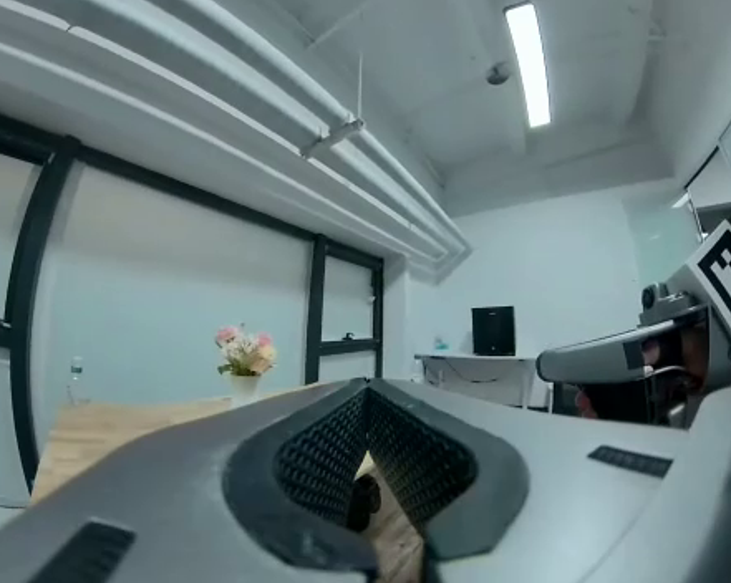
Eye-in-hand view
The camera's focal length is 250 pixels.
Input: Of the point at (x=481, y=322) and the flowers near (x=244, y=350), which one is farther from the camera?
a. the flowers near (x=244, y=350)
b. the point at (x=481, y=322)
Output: b
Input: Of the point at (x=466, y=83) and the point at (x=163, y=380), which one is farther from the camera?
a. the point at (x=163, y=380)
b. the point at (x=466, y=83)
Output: b
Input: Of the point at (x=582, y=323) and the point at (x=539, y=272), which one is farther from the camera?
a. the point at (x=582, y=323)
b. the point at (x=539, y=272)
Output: b
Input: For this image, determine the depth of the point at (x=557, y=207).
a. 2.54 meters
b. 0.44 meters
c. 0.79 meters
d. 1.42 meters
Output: a
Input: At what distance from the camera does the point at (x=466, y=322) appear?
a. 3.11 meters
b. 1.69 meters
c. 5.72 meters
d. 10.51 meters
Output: a
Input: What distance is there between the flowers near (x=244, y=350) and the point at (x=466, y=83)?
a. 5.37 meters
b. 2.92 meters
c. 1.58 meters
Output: b
